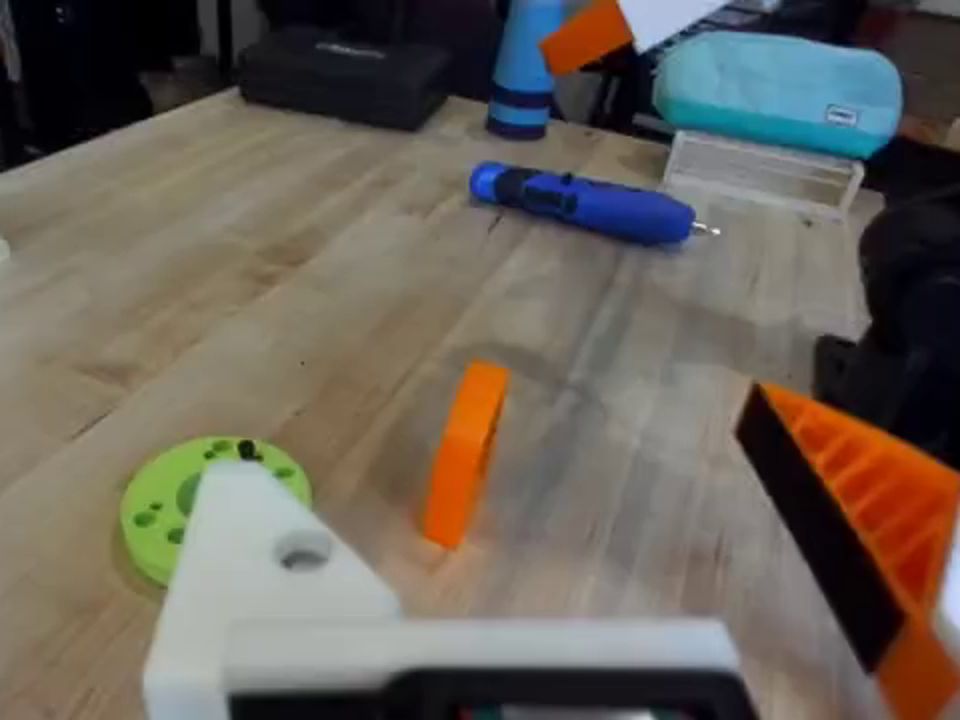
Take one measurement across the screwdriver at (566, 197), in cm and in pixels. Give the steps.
True size ≈ 24.0 cm
Opposite edges: (473, 174), (716, 235)
Apparent size = √((716 - 473)² + (235 - 174)²) = 251 px
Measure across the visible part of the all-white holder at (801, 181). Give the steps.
True size ≈ 5.6 cm
Opposite edges: (759, 201), (769, 146)
Apparent size = √((769 - 759)² + (201 - 146)²) = 56 px
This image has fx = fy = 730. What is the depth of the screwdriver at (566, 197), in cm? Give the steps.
Depth = focal length × true size / apparent size = 730 × 24.0 / 251 = 69.8 cm
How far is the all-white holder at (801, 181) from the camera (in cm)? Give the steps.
Depth = focal length × true size / apparent size = 730 × 5.6 / 56 = 73.0 cm
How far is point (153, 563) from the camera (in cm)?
32.1
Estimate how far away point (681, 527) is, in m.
0.389
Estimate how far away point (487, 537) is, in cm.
37.2
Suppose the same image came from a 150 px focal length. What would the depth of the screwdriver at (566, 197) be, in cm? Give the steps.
Depth = focal length × true size / apparent size = 150 × 24.0 / 251 = 14.3 cm
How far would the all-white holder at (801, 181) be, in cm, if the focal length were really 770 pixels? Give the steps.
Depth = focal length × true size / apparent size = 770 × 5.6 / 56 = 77.0 cm
